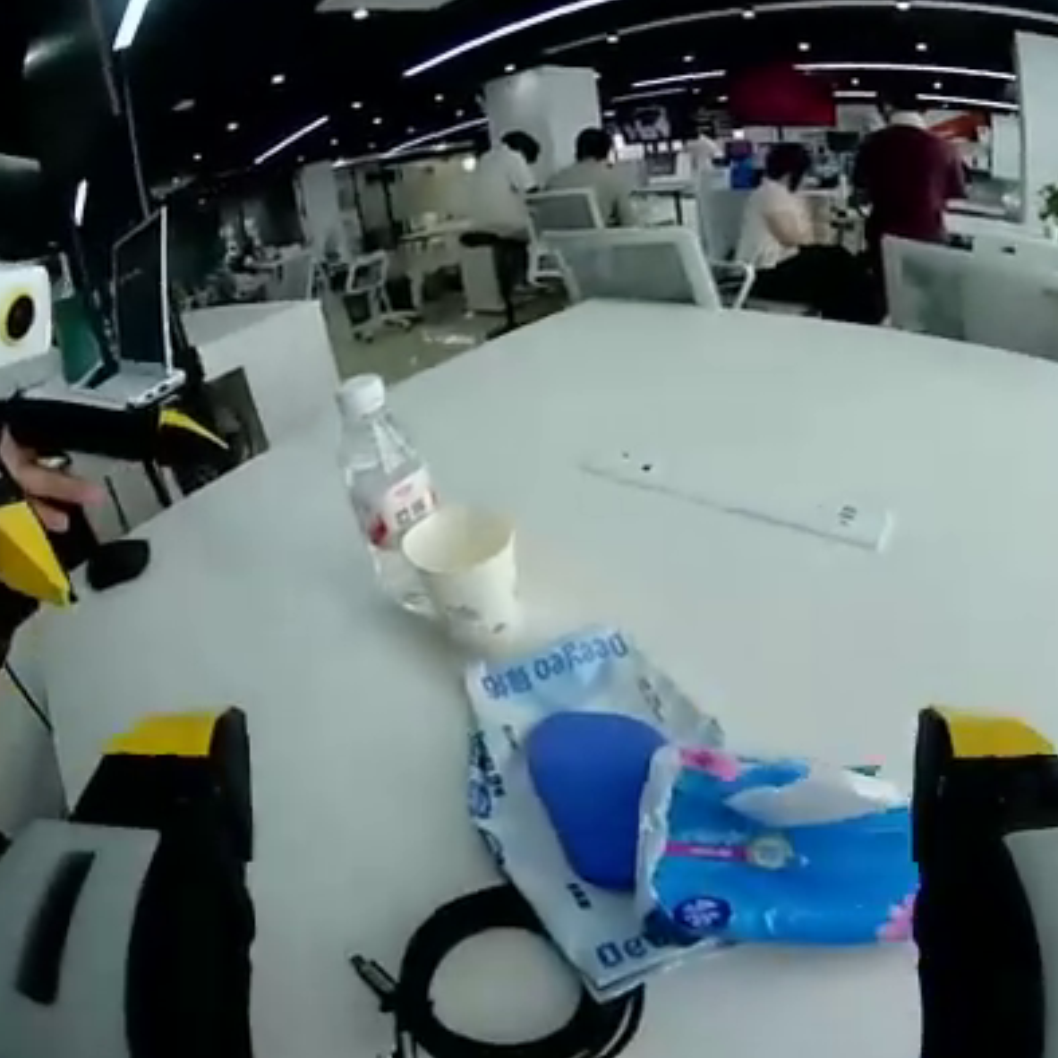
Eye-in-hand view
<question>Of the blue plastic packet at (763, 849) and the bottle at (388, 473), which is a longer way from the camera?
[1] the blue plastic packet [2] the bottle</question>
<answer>2</answer>
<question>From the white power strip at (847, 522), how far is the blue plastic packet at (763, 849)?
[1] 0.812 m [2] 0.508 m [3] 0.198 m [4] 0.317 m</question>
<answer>4</answer>
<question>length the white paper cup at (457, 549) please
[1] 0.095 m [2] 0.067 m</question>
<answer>1</answer>
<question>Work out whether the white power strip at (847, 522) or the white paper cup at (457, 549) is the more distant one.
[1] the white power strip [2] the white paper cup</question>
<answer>1</answer>
